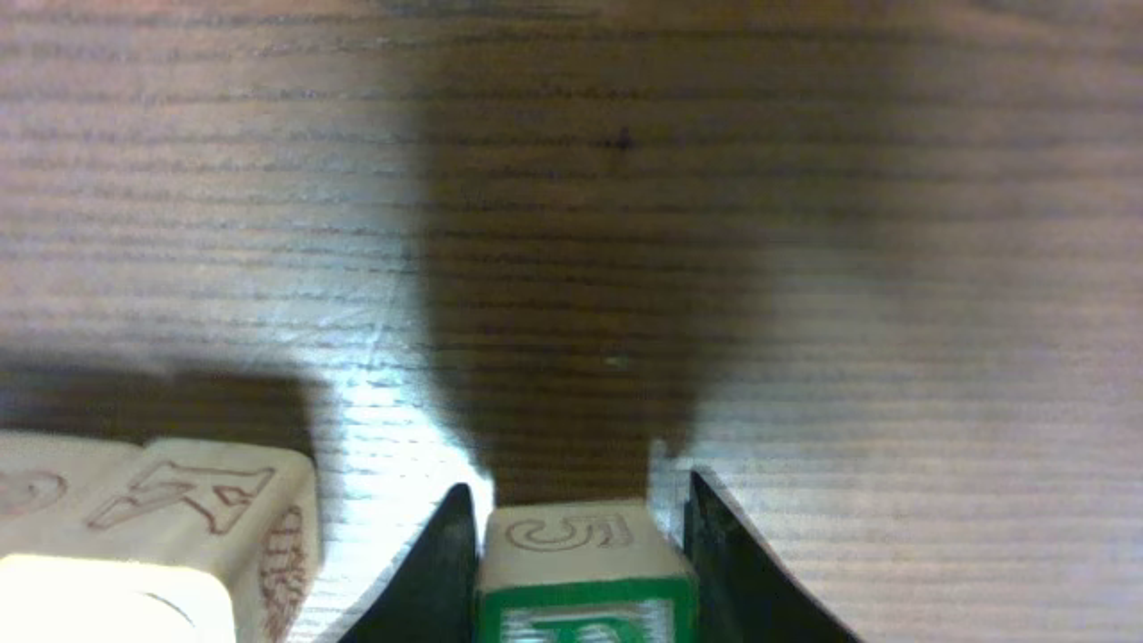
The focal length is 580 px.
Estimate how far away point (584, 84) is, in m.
0.09
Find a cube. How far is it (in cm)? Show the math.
Location: (584, 579)
Endpoints: (479, 572), (692, 572)
Apparent size = 692 - 479 = 213 px
Actual size ~ 2.9 cm
Depth = focal length * actual size / apparent size = 580 * 2.9 / 213 = 7.9 cm
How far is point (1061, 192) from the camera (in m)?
0.09
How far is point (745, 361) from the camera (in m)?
0.10
